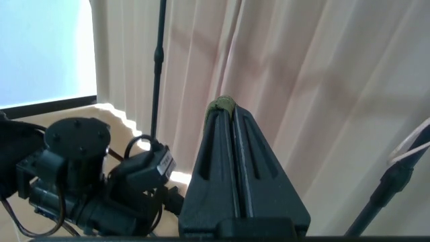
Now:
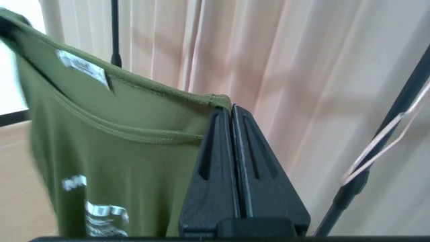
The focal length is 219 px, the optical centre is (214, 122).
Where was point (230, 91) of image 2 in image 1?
[263, 88]
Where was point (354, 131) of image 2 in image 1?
[394, 133]
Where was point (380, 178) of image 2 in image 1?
[423, 186]
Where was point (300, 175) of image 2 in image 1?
[332, 177]
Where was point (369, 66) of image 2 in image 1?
[416, 65]
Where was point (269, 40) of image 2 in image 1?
[307, 38]
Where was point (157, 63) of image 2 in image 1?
[193, 59]
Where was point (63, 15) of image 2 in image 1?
[109, 15]
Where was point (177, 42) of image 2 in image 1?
[213, 39]
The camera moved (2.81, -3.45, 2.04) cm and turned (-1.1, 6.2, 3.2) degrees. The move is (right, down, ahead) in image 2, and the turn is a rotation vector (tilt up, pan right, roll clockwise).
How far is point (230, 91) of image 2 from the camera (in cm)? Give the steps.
Same point in image 1: (263, 88)
Lens distortion: small
With the camera's turn undone = (263, 88) rotated by (1.1, -6.2, -3.2) degrees = (237, 82)
Disparity in y = 82 − 91 = -9 px, too small to triangulate
Depth by eye ≈ 79.6 cm
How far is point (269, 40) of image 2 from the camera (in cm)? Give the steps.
Same point in image 1: (307, 38)
Lens distortion: small
With the camera's turn undone = (307, 38) rotated by (1.1, -6.2, -3.2) degrees = (276, 32)
Disparity in y = 32 − 40 = -8 px, too small to triangulate
Depth by eye ≈ 64.5 cm
